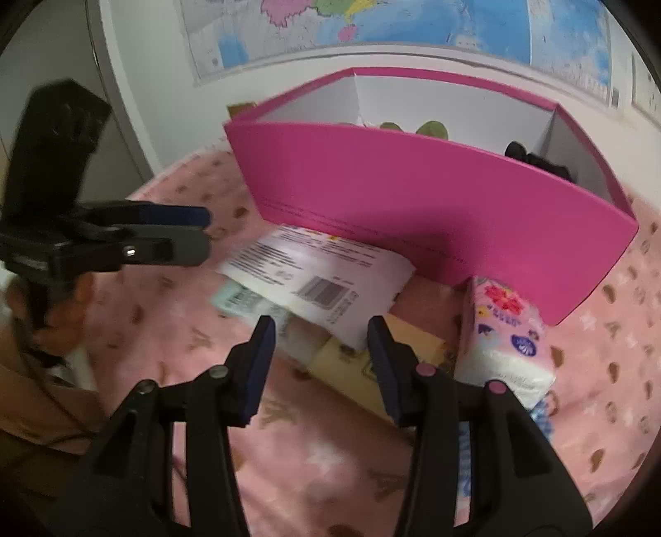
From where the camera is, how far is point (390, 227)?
0.525 feet

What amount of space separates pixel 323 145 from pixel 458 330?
14.3 centimetres

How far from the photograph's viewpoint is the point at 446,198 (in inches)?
4.68

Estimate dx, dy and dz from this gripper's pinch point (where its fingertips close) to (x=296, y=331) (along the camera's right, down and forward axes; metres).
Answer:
(-0.015, 0.007, 0.019)

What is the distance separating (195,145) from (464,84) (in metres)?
0.877

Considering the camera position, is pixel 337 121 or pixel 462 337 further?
pixel 337 121

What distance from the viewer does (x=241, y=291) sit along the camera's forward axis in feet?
0.584

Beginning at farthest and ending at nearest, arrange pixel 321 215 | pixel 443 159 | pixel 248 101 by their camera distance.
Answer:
pixel 248 101
pixel 321 215
pixel 443 159

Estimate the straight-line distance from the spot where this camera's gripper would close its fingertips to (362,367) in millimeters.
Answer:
29

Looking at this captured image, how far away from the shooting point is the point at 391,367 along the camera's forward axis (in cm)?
7.9

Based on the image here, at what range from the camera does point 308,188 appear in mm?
177

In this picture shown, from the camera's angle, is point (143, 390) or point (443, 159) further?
point (443, 159)

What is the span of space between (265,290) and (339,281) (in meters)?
0.047

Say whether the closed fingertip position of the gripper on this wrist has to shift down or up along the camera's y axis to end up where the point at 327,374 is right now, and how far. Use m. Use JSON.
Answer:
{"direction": "down", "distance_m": 0.022}

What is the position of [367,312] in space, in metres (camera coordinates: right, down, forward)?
(0.026, 0.029, 0.135)

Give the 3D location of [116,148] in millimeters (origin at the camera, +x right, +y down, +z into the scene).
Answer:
(-1060, -573, 909)

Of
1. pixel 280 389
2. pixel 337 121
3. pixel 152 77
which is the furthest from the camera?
pixel 152 77

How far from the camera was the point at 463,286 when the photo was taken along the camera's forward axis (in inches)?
6.15

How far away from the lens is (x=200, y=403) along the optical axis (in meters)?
0.061

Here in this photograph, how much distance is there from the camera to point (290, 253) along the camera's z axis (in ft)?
0.596

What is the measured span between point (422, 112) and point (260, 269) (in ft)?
0.983

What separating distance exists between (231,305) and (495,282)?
0.178m

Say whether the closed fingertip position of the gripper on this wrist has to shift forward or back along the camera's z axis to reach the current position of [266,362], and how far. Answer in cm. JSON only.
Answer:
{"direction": "back", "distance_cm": 3.3}

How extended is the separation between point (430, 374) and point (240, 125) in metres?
0.191

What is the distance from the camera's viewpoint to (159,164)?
115.3 centimetres

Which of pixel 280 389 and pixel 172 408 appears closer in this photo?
pixel 172 408

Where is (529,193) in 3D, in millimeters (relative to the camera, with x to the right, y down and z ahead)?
(97, -30, 86)
